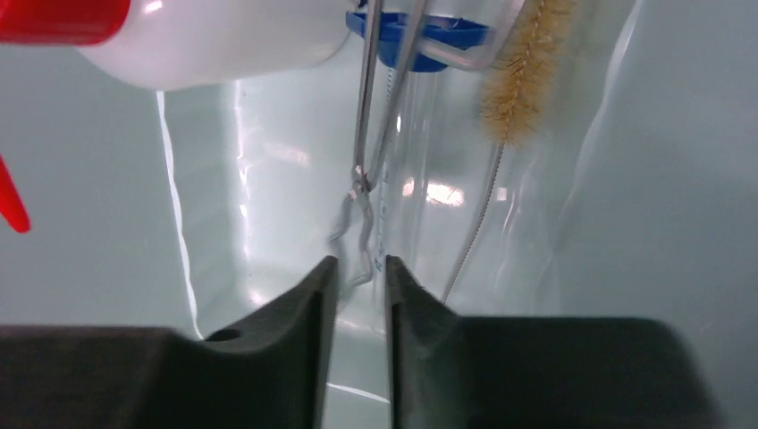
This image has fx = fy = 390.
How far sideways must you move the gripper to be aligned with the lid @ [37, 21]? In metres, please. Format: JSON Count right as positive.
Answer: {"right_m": -0.054}
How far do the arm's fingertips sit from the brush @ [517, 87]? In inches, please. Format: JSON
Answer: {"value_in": 4.0}
